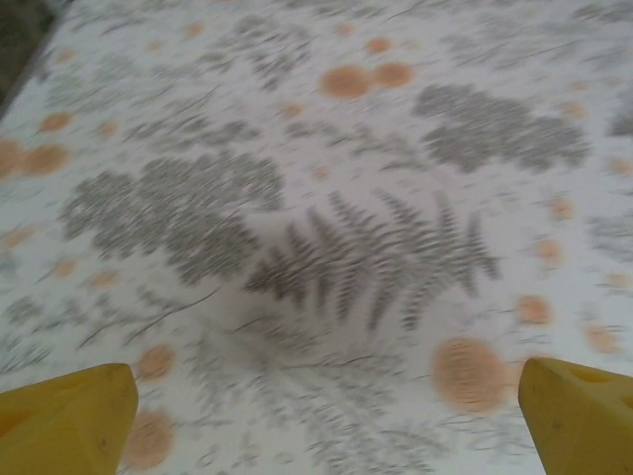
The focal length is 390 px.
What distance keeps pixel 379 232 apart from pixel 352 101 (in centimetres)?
12.0

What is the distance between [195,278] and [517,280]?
20.0 cm

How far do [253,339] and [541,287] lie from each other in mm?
176

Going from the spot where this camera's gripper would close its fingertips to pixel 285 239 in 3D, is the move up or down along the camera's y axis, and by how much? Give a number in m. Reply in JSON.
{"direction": "up", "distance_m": 0.033}

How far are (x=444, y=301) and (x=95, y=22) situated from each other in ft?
1.331

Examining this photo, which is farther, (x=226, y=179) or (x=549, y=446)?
(x=226, y=179)

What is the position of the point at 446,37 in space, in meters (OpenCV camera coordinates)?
(0.114, -0.181, 0.343)

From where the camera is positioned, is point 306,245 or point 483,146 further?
point 483,146

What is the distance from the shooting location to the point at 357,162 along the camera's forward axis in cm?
28.1

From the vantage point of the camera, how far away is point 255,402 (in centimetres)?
20.7

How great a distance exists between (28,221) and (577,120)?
41.0cm

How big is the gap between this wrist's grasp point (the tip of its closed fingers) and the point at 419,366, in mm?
137

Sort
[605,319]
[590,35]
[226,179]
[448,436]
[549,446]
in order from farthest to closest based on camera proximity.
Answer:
[590,35], [226,179], [605,319], [448,436], [549,446]

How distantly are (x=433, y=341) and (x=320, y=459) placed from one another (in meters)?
0.087

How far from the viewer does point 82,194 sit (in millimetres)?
274

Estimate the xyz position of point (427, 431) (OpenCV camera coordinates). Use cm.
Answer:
(5.6, 10.1, 19.9)

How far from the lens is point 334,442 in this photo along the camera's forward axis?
19.7cm

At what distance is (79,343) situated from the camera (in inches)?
8.83

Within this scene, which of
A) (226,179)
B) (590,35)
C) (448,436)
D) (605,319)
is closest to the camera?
(448,436)

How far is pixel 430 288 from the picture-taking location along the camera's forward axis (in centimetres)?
23.5

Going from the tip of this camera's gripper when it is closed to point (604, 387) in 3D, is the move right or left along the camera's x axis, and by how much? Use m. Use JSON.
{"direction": "right", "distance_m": 0.053}

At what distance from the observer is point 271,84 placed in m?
0.321

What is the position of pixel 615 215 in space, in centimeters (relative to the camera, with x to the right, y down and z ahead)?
(19.8, -1.5, 25.5)

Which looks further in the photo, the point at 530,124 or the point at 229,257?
the point at 530,124

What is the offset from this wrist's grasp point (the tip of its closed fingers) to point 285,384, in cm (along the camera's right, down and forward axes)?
(-2.1, 4.6, 11.7)

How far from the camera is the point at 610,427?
66mm

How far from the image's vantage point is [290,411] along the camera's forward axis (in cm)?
20.5
